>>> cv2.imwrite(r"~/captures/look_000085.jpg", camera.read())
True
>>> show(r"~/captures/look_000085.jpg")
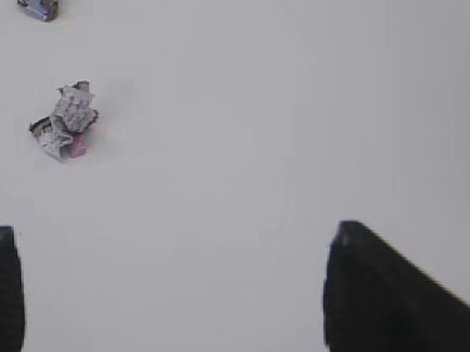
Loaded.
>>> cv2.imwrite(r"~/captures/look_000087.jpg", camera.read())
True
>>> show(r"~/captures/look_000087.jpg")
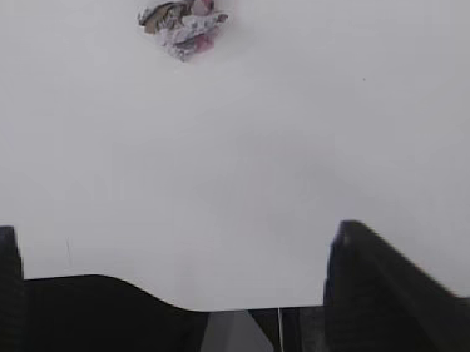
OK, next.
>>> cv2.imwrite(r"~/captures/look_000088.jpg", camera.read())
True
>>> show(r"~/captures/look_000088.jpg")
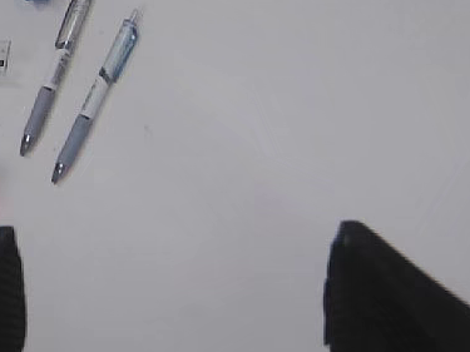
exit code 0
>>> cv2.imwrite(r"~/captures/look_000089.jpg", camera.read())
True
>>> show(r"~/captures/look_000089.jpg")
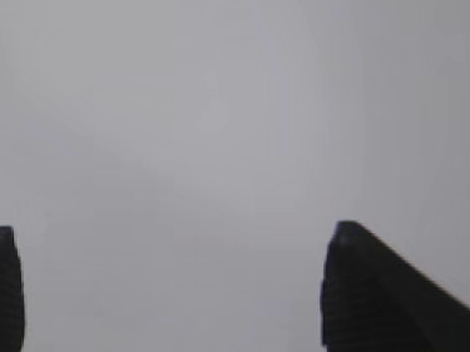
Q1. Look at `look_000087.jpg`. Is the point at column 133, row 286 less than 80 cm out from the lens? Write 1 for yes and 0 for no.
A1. 1

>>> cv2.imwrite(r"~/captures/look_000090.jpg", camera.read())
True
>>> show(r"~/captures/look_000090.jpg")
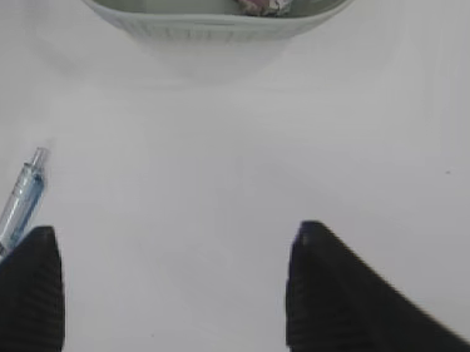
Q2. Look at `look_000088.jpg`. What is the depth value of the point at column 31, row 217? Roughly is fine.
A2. 46 cm

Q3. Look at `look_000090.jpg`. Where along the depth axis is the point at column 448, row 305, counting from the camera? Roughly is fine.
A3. 38 cm

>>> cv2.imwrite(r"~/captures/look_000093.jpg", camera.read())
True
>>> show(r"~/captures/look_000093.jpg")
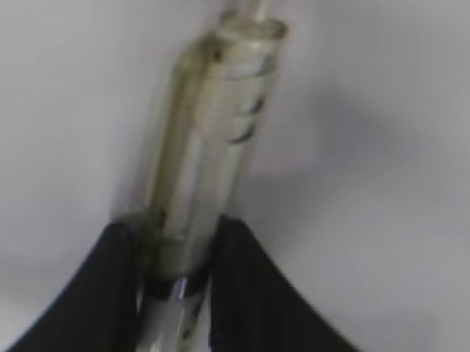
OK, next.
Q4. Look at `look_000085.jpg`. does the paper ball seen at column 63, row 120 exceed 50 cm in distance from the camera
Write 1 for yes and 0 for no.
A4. 0

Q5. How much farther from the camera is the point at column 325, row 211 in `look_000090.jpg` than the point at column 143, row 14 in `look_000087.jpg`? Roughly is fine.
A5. 5 cm

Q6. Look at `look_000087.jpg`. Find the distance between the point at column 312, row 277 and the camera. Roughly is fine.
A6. 34 cm

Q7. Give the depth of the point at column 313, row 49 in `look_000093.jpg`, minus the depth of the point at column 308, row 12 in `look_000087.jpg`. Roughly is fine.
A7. -21 cm

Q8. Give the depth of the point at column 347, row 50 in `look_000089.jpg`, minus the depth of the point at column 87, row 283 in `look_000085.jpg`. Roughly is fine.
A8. 11 cm

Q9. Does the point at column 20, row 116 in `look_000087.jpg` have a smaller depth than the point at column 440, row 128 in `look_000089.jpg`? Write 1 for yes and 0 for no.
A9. 1

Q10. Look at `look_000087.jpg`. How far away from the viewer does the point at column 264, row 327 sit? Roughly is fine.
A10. 102 cm

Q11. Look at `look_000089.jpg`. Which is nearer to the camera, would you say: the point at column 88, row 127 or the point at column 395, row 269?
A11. the point at column 395, row 269

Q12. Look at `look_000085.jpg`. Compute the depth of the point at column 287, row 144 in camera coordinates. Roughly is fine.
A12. 41 cm

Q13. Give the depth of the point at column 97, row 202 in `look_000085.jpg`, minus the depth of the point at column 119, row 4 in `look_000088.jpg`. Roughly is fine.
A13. -10 cm

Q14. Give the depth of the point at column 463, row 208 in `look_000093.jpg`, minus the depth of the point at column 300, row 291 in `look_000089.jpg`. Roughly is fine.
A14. -32 cm

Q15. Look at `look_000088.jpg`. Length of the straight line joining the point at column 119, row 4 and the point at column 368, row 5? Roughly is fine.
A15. 19 cm

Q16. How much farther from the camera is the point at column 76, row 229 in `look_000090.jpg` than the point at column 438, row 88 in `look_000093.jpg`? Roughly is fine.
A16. 26 cm

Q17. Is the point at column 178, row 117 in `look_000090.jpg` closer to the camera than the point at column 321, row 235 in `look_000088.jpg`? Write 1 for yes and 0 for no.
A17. 1

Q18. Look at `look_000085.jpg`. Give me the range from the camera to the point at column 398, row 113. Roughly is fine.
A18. 43 cm

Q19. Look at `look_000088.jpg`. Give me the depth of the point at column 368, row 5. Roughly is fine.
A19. 47 cm

